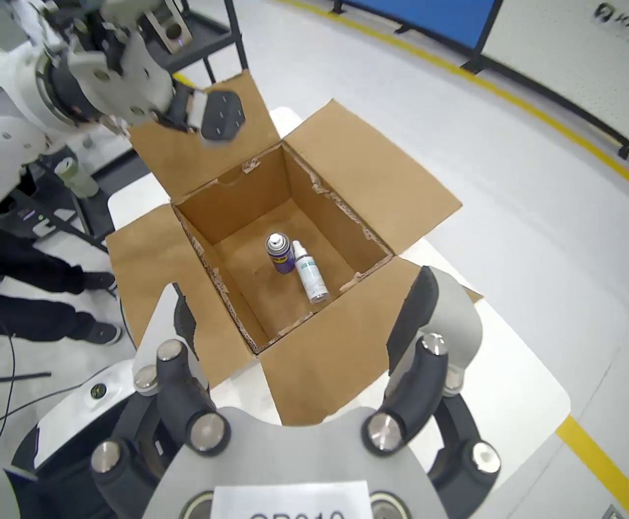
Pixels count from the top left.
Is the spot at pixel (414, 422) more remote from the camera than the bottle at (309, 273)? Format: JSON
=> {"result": false}
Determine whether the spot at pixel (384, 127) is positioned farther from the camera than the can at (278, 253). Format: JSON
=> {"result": true}
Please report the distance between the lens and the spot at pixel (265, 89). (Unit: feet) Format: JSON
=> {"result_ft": 5.8}
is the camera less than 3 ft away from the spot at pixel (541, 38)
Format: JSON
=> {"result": false}
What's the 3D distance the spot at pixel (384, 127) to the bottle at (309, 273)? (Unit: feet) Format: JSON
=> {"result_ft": 4.9}
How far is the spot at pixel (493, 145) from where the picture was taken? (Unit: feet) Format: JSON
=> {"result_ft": 4.6}
